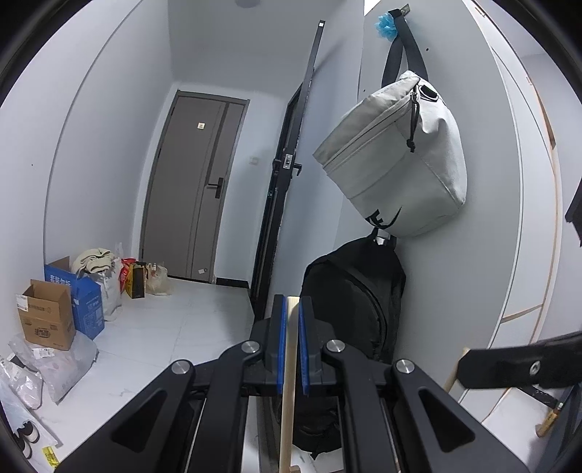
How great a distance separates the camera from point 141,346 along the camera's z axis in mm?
901

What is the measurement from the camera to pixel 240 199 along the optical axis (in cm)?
217.6

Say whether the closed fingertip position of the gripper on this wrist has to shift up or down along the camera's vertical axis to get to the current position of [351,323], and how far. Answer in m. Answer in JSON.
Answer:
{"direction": "down", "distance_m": 0.077}

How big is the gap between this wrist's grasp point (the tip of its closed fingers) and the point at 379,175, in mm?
225

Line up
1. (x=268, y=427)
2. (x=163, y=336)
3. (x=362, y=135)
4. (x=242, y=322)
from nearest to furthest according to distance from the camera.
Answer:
1. (x=362, y=135)
2. (x=268, y=427)
3. (x=163, y=336)
4. (x=242, y=322)

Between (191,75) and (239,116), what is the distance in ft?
2.609

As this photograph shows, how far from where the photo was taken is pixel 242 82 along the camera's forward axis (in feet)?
6.315

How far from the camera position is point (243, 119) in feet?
6.679

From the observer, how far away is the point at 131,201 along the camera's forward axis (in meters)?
1.676

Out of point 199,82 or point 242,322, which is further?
point 199,82

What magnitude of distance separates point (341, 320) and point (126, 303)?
1586mm

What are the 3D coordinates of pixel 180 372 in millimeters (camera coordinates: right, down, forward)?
(-38, 43, 63)

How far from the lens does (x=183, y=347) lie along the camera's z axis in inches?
40.78

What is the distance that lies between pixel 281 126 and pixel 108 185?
1.768 m

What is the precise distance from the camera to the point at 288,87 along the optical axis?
6.712ft

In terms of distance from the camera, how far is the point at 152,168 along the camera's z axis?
1.845 meters

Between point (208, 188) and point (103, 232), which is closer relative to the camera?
point (103, 232)

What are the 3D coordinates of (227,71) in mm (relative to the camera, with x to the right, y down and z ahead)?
(-684, -1937, 1816)

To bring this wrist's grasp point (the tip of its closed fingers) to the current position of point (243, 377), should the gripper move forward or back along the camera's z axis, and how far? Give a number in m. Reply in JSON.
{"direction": "back", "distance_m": 0.063}

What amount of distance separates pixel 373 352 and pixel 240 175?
7.021ft

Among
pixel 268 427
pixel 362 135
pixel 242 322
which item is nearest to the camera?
pixel 362 135

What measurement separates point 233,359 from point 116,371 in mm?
1058

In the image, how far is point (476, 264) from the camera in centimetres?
24.2

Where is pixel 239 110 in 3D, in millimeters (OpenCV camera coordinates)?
(-534, -1455, 2013)

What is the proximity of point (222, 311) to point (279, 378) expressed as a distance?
1.727 metres

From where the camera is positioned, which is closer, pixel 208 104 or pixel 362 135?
pixel 362 135

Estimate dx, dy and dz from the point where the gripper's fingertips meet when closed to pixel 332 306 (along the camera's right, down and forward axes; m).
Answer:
(0.070, 0.062, 0.231)
